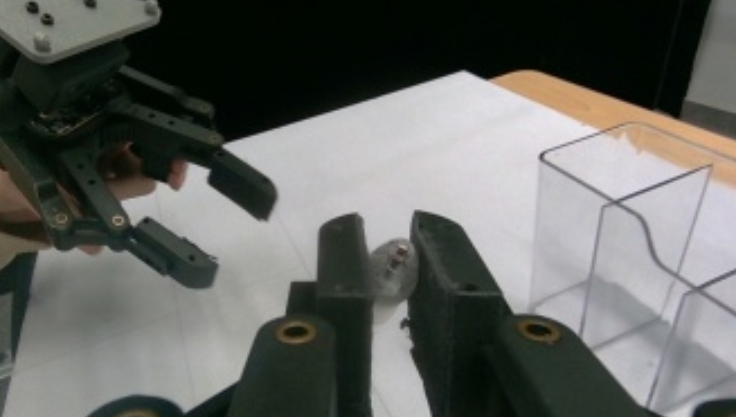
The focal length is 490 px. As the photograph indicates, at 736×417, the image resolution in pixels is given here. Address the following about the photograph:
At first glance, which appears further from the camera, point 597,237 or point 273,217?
point 273,217

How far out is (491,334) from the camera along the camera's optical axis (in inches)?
3.00

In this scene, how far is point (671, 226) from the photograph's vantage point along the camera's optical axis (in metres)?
0.231

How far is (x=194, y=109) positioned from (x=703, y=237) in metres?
0.260

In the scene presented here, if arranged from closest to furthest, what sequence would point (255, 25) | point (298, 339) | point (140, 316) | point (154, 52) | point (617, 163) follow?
point (298, 339), point (617, 163), point (140, 316), point (154, 52), point (255, 25)

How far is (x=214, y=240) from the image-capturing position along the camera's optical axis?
0.391 m

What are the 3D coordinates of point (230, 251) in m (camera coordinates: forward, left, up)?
(0.375, 0.107, -0.033)

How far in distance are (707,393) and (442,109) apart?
39.9 cm

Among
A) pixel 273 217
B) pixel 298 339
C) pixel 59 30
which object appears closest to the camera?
pixel 298 339

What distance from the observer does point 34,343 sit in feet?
1.029

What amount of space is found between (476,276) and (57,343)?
0.331 meters

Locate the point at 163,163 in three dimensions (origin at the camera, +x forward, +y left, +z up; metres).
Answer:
(0.265, 0.113, 0.025)

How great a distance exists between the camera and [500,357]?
0.229 feet

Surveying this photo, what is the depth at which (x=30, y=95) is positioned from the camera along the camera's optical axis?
212mm

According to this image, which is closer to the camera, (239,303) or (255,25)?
(239,303)

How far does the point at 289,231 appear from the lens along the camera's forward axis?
0.389 metres

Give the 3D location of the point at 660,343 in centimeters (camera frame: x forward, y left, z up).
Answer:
(19.7, -11.6, -5.4)

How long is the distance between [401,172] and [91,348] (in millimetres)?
278

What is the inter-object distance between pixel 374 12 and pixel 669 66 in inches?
48.13

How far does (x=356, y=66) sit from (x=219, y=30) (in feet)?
1.004

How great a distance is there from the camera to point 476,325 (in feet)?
0.250

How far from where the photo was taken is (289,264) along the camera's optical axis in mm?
353
